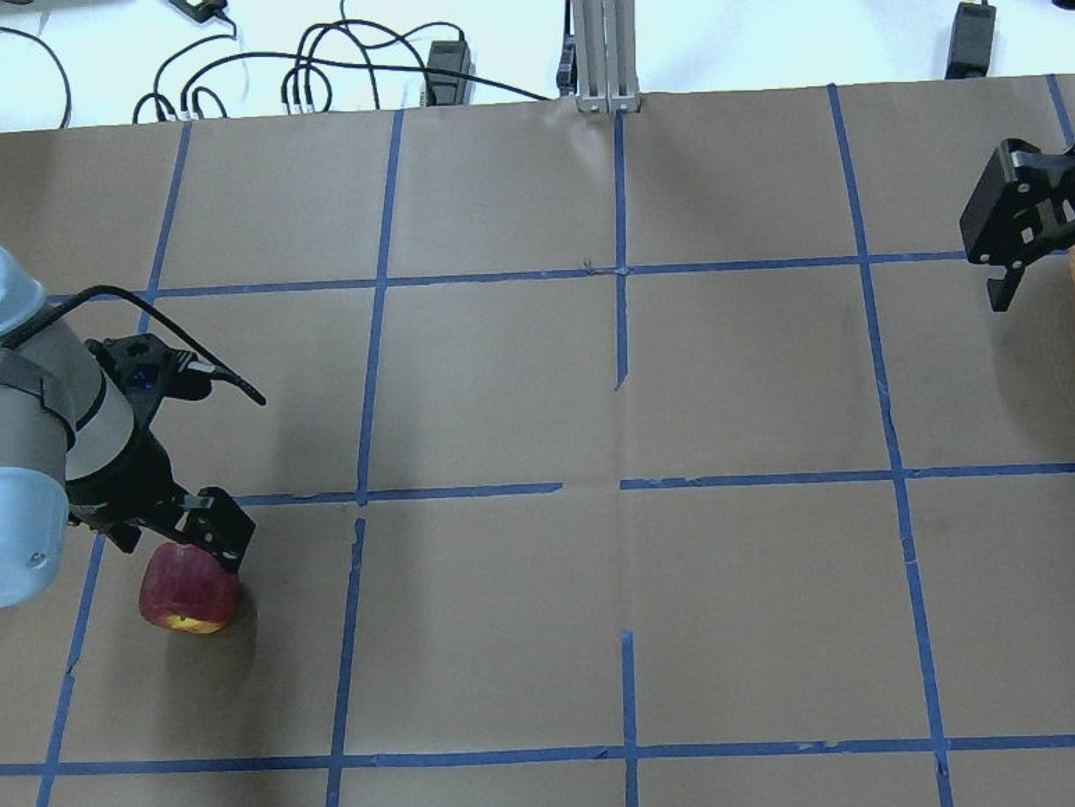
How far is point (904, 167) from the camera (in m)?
1.013
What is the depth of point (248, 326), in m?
0.984
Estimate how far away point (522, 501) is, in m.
0.877
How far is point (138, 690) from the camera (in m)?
0.829
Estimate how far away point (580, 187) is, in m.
1.032
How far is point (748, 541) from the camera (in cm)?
85.8
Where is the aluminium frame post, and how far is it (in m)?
(605, 34), 0.974 m
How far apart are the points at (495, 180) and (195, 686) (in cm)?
59.3
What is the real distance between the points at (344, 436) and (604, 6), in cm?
48.7
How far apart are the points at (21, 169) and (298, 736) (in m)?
0.750
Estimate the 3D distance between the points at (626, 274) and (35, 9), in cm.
95.9
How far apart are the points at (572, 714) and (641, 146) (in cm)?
61.1
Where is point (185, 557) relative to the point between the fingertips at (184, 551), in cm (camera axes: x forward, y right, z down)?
0.5, -0.1, 0.5
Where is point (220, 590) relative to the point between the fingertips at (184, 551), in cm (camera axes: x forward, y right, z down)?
1.5, 2.4, 3.3
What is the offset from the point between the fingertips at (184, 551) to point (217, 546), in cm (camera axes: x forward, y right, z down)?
-5.4, 4.9, -0.7
